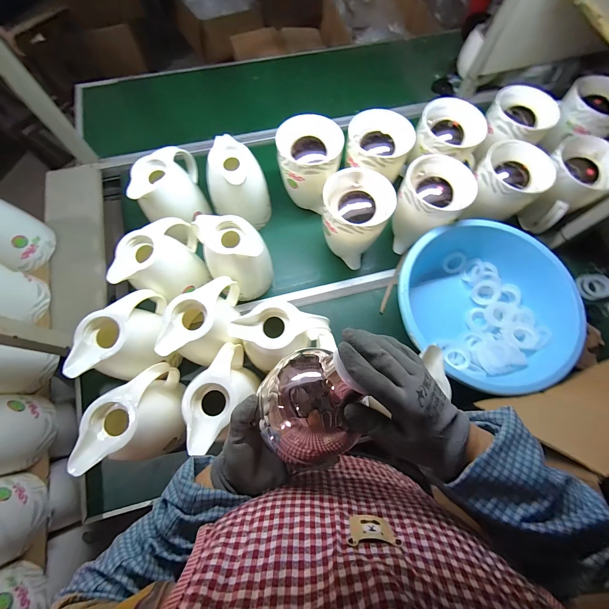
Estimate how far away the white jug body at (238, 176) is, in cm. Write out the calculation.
Opposite edges: (229, 135), (248, 221)
Physical size ≈ 21.5 cm
Apparent size = √((248 − 229)² + (221 − 135)²) = 88 px
Focal length ≈ 280 px
Distance = focal length × physical size / apparent size = 280 × 21.5 / 88 = 68.4 cm
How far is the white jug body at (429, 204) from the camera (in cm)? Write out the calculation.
Opposite edges: (460, 161), (396, 253)
Physical size ≈ 27.7 cm
Apparent size = √((460 − 396)² + (253 − 161)²) = 112 px
Distance = focal length × physical size / apparent size = 280 × 27.7 / 112 = 69.2 cm
